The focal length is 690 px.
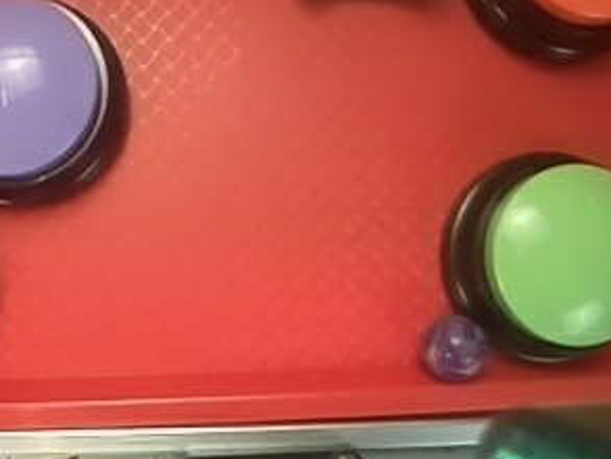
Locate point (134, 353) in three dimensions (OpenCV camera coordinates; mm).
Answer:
(-72, 52, 284)

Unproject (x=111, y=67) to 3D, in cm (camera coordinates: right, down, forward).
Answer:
(-7.9, -6.7, 27.8)

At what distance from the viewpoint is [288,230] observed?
0.299 metres

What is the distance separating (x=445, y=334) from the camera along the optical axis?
29.5 centimetres

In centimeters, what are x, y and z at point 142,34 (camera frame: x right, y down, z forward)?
(-7.0, -8.5, 29.7)

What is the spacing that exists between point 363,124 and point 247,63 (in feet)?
0.188

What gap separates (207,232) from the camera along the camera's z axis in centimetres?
29.3

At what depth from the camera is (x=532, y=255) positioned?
282 mm

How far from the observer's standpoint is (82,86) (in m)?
0.263

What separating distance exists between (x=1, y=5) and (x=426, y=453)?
256mm

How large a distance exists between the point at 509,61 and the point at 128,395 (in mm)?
223

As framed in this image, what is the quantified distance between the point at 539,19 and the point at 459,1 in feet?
0.118

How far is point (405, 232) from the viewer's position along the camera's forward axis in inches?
12.10

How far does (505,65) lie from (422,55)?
38 millimetres

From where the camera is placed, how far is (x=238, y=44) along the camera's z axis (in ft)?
0.994

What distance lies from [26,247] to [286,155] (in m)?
0.119

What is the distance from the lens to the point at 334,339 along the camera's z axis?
298mm

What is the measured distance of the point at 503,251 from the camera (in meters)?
0.282
